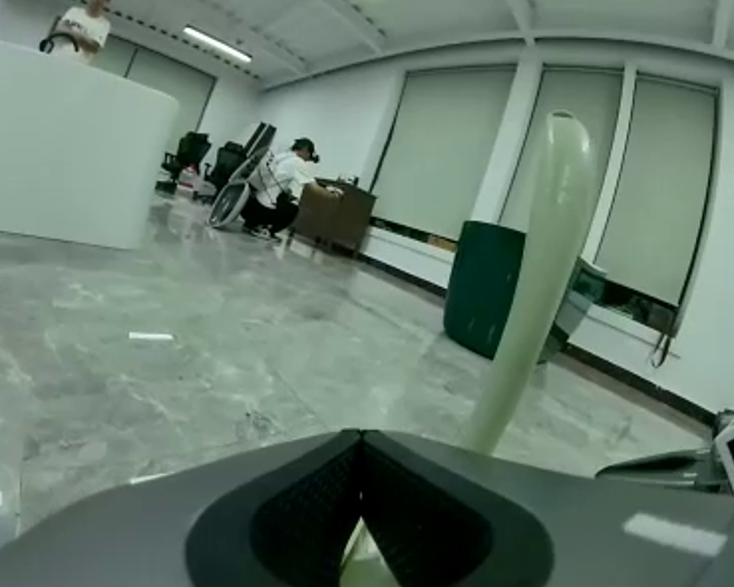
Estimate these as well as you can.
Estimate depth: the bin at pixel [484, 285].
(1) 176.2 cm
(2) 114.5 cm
(2) 114.5 cm
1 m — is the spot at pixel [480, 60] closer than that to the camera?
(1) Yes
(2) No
(2) No
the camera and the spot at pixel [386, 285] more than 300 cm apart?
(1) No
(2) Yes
(1) No
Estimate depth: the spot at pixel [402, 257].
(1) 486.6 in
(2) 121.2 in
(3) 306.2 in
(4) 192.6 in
(2) 121.2 in
